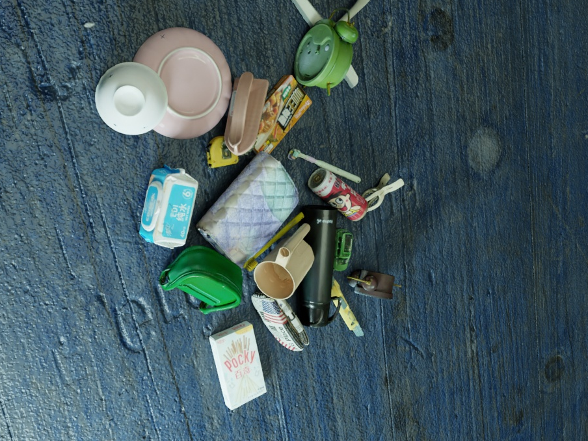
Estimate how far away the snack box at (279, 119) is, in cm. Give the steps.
Edges: (302, 88), (253, 149)
True span ≈ 14.9 cm
Span in the image = sqrt((302 - 253)^2 + (149 - 88)^2) = 78 px
Focal length ≈ 600 px
Distance from the camera = focal length * true span / span in the image = 600 * 14.9 / 78 = 114.6 cm
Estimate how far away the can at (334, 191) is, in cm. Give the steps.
Edges: (311, 174), (365, 214)
True span ≈ 13.8 cm
Span in the image = sqrt((365 - 311)^2 + (214 - 174)^2) = 67 px
Distance from the camera = focal length * true span / span in the image = 600 * 13.8 / 67 = 123.6 cm
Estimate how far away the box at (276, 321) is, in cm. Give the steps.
Edges: (257, 291), (299, 351)
True span ≈ 14.4 cm
Span in the image = sqrt((299 - 257)^2 + (351 - 291)^2) = 73 px
Distance from the camera = focal length * true span / span in the image = 600 * 14.4 / 73 = 118.4 cm
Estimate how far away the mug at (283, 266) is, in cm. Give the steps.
Edges: (253, 278), (310, 227)
True span ≈ 14.4 cm
Span in the image = sqrt((310 - 253)^2 + (278 - 227)^2) = 76 px
Distance from the camera = focal length * true span / span in the image = 600 * 14.4 / 76 = 113.7 cm
